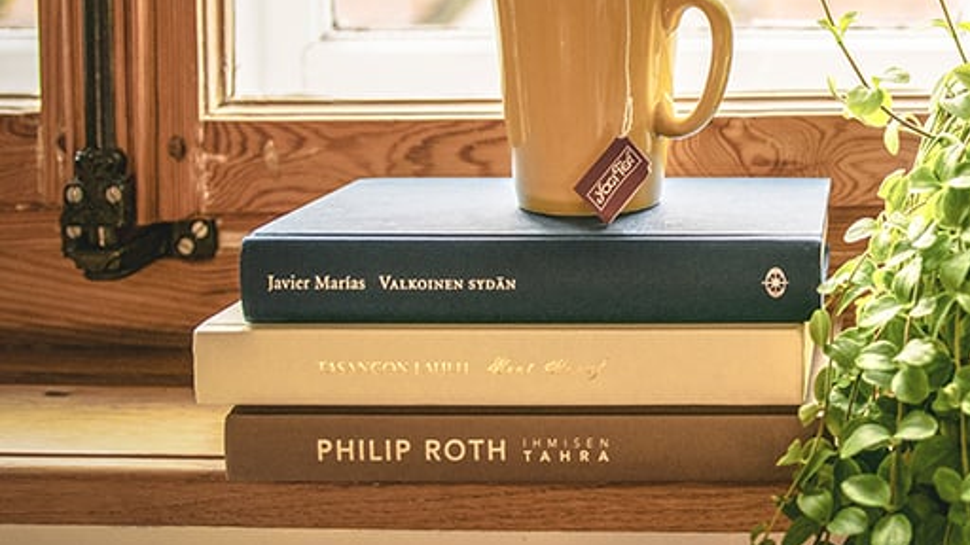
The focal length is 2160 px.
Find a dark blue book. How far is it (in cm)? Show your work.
Pixel: (540, 258)
Opposite edges: (239, 263), (825, 252)
Size in the image = sqrt((825 - 239)^2 + (263 - 252)^2) = 586 px
True size: about 20.9 cm
Depth = focal length * true size / size in the image = 2160 * 20.9 / 586 = 77.0 cm
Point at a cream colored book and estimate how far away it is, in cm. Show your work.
Pixel: (501, 366)
Opposite edges: (194, 360), (808, 366)
Size in the image = sqrt((808 - 194)^2 + (366 - 360)^2) = 614 px
True size: about 21.8 cm
Depth = focal length * true size / size in the image = 2160 * 21.8 / 614 = 76.7 cm
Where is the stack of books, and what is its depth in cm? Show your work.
Pixel: (518, 337)
Opposite edges: (194, 354), (819, 303)
Size in the image = sqrt((819 - 194)^2 + (354 - 303)^2) = 627 px
True size: about 22.3 cm
Depth = focal length * true size / size in the image = 2160 * 22.3 / 627 = 76.8 cm
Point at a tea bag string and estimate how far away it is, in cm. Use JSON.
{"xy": [628, 42], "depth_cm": 80.0}
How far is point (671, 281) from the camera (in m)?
0.765
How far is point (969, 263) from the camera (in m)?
0.693
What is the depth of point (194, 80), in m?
0.908
